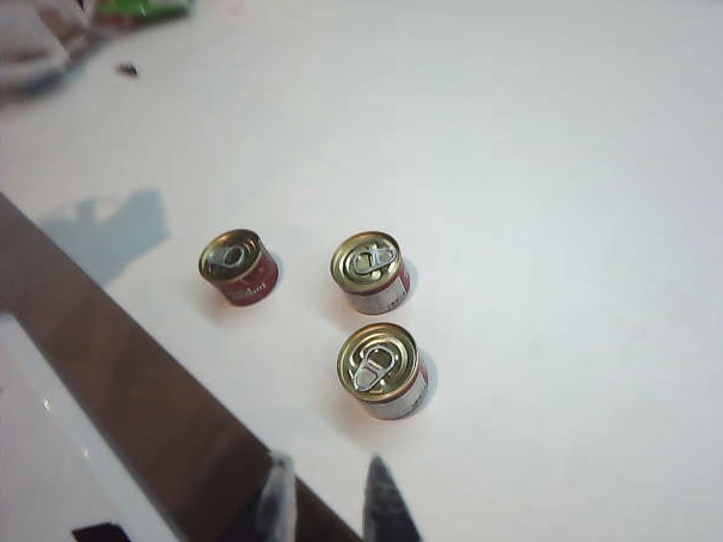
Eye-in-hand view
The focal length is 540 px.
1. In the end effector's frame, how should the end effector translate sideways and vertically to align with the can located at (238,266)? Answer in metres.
left: 0.113 m; down: 0.152 m
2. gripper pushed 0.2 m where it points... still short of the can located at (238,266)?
yep
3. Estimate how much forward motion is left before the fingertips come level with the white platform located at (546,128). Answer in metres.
0.413 m
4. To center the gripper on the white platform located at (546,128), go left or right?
right
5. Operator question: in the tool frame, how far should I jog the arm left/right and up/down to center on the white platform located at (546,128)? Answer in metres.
right: 0.145 m; down: 0.078 m
